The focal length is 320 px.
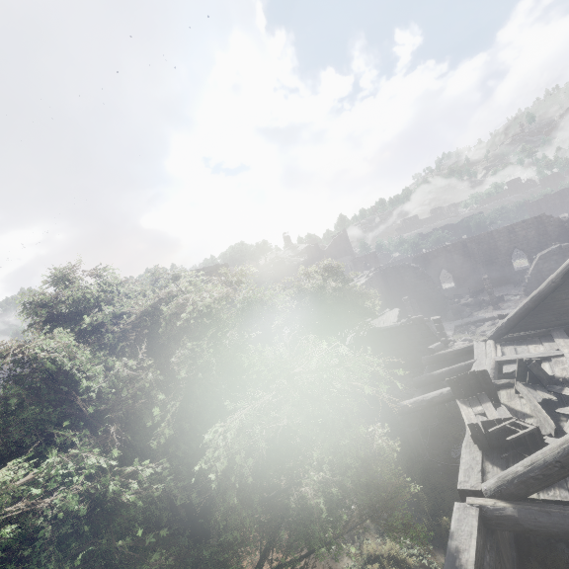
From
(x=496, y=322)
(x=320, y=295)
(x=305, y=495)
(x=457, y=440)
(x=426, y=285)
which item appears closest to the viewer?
(x=305, y=495)

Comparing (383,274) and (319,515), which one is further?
(383,274)

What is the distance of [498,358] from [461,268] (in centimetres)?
3581

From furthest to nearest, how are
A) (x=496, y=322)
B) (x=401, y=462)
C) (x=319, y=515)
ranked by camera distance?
(x=496, y=322) → (x=401, y=462) → (x=319, y=515)

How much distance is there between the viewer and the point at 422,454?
424 inches

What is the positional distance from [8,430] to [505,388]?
11120 millimetres

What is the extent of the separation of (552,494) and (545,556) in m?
4.22

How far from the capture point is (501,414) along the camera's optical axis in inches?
288

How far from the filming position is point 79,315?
24.6 feet

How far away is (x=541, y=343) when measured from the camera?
11.7m

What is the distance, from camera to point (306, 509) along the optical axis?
15.4 ft

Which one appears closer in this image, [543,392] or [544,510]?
[544,510]

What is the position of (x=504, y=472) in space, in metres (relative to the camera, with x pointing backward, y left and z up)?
(-5.44, -3.74, -3.22)

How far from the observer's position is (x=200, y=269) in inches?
824

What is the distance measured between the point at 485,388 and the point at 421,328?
32.8 feet

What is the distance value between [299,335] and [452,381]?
29.3ft

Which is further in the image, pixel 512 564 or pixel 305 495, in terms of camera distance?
pixel 512 564

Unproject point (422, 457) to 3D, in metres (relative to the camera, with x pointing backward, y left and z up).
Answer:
(-10.78, -4.67, -5.90)

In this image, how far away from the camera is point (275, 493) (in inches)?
194

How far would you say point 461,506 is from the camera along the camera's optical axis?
18.1ft

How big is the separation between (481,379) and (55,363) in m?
9.65

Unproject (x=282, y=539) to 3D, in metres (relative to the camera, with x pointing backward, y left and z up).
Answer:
(-4.40, 0.04, -3.59)

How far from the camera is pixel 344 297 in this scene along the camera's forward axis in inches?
675
